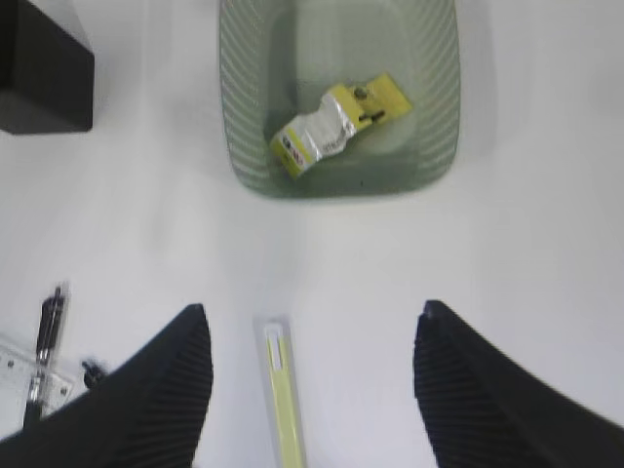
Hey, is the black pen within 50cm of your fingertips right now? yes
